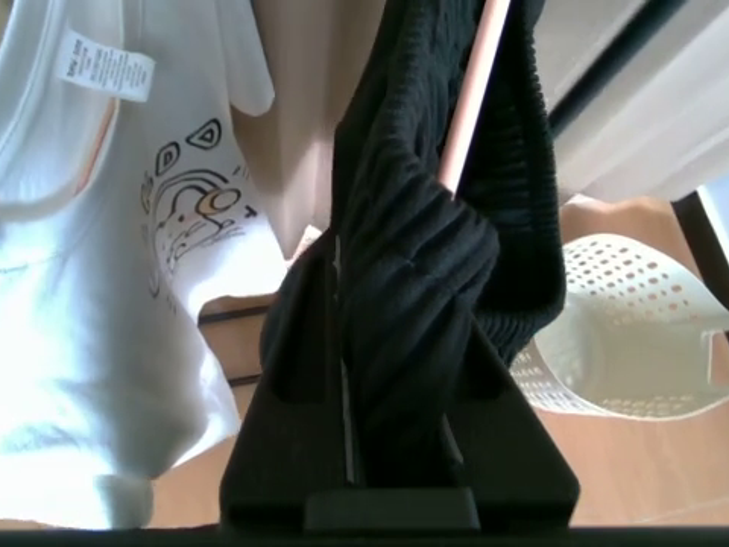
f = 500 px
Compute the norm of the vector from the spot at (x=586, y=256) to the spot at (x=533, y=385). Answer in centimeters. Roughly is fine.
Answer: 34cm
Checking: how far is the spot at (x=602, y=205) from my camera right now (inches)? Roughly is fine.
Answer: 56in
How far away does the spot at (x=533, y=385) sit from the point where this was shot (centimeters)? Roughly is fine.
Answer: 108cm
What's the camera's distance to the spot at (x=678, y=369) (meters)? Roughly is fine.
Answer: 1.12m
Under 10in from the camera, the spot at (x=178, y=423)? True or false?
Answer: false
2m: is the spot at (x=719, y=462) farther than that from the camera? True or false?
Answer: false
